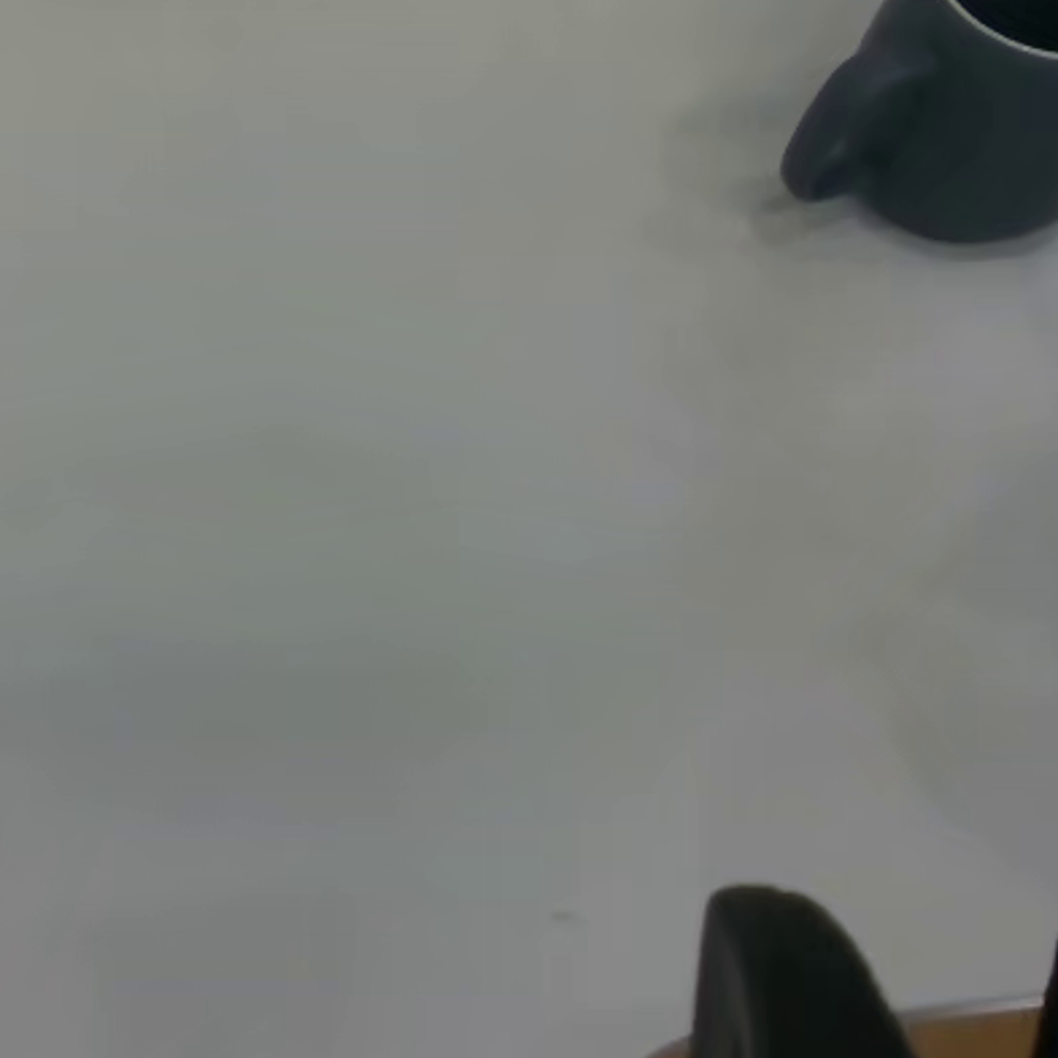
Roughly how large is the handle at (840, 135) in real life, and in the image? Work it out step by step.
Real size: about 6.0 cm
Endpoints: (795, 196), (907, 47)
Size in the image = sqrt((907 - 795)^2 + (196 - 47)^2) = 186 px
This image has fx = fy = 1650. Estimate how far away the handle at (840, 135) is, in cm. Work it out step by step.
Distance from the camera = focal length * real size / size in the image = 1650 * 6.0 / 186 = 53.2 cm
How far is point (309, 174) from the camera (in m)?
0.59
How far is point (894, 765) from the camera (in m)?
0.49
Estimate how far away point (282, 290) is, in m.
0.57
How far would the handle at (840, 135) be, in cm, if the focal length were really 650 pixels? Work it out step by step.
Distance from the camera = focal length * real size / size in the image = 650 * 6.0 / 186 = 21.0 cm
